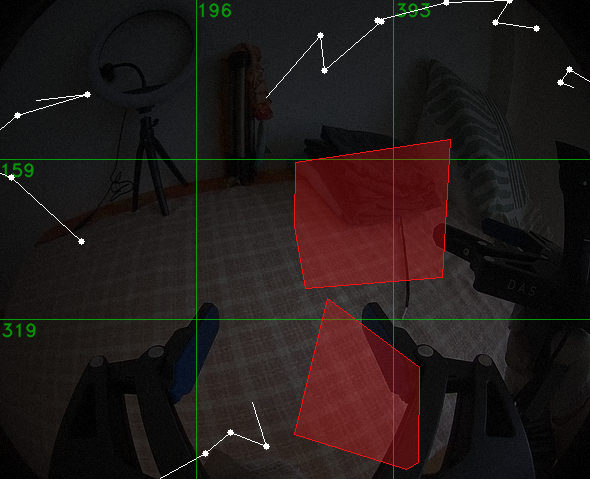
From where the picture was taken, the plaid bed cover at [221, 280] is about 286mm away.
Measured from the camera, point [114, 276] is 269mm away.
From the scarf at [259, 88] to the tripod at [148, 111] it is 220mm.
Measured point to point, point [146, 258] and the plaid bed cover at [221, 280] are 139mm apart.
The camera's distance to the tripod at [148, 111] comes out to 310mm.
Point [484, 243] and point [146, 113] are 517mm apart.
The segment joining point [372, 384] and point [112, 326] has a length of 318mm.
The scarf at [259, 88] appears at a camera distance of 357mm.
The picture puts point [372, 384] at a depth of 191mm.
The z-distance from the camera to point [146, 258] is 302mm.
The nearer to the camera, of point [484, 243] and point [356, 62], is point [484, 243].
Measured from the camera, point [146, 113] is 316mm away.
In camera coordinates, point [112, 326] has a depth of 210mm.
